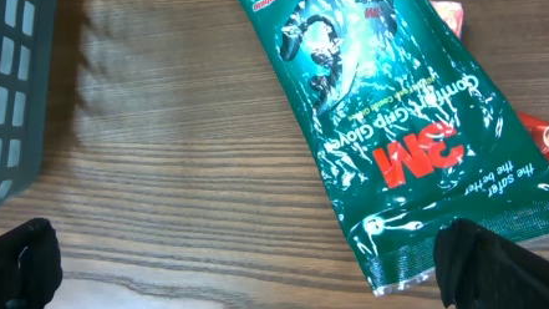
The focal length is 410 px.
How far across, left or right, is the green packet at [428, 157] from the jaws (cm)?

11.9 centimetres to the right.

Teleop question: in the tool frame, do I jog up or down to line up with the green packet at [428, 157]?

The gripper should go down.

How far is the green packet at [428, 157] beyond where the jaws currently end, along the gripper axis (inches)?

6.2 inches in the pointing direction.

